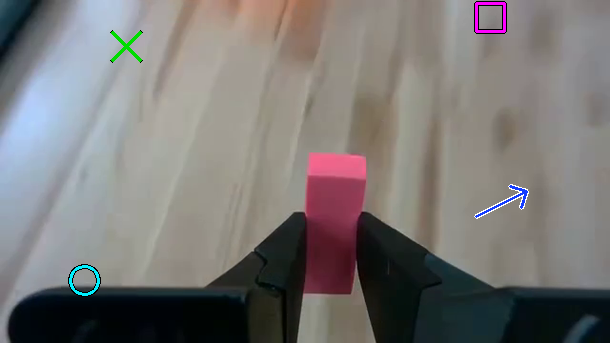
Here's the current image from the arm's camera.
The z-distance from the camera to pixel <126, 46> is 30.3 centimeters.
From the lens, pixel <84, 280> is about 23.4 centimeters away.
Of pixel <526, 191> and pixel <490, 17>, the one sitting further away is pixel <490, 17>.
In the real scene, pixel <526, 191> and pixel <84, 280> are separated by 38.8 centimeters, point to point.
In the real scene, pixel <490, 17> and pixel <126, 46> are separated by 40.1 centimeters, point to point.
